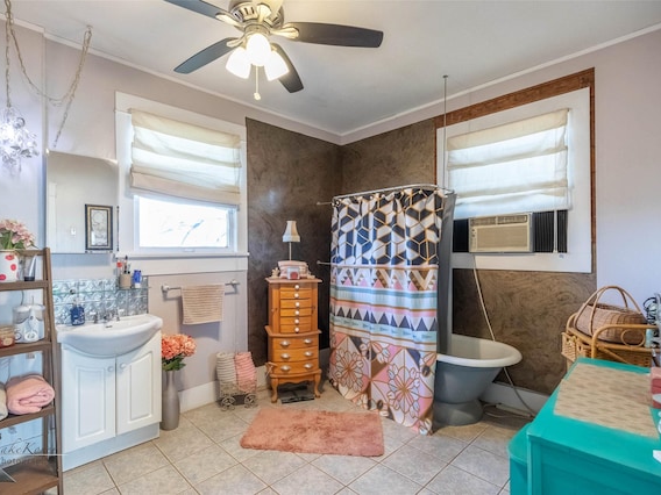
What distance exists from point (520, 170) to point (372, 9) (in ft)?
5.58

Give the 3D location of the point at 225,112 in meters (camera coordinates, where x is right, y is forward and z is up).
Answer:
(-0.98, 3.13, 1.26)

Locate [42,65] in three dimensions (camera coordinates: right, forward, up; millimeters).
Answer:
(-1868, 2135, 1180)

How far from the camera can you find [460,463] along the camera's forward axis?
7.20 ft

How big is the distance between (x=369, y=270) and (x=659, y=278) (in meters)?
1.91

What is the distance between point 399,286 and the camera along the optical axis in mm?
2776

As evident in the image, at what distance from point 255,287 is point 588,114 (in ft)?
9.95

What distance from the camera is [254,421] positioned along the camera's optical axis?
8.75 feet

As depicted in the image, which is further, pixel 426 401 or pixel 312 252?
pixel 312 252

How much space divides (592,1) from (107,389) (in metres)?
3.76

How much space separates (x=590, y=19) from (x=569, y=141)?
777 millimetres

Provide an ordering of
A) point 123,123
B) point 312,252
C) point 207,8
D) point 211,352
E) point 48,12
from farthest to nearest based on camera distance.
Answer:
point 312,252 → point 211,352 → point 123,123 → point 48,12 → point 207,8

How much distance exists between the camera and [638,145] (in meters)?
2.34

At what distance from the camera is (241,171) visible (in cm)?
321

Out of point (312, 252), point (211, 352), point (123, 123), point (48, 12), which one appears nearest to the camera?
point (48, 12)

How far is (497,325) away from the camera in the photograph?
2970mm

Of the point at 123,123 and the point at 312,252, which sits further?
the point at 312,252

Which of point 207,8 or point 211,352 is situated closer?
point 207,8

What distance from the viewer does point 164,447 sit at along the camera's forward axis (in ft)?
7.53

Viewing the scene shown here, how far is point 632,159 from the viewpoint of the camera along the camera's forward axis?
7.75 ft

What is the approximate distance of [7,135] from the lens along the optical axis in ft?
6.44

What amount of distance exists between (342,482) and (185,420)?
4.62 ft

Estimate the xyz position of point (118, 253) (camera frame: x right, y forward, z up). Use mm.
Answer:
(-1579, 2467, -47)
